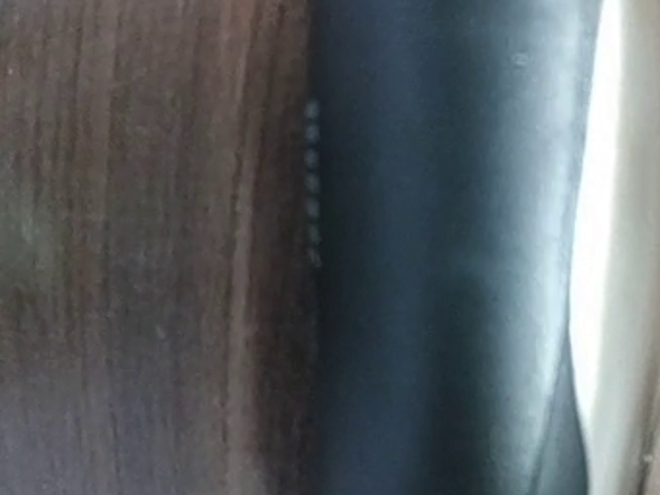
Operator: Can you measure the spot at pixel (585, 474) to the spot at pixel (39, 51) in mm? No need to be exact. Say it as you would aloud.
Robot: one hundred six millimetres
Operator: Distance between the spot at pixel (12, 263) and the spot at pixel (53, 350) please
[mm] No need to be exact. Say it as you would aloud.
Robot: eighteen millimetres
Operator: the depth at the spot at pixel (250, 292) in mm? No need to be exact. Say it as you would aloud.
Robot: ninety-eight millimetres
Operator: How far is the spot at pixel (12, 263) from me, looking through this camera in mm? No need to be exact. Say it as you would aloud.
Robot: one hundred eleven millimetres
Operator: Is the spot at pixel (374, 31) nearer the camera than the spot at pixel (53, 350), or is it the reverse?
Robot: the spot at pixel (374, 31)
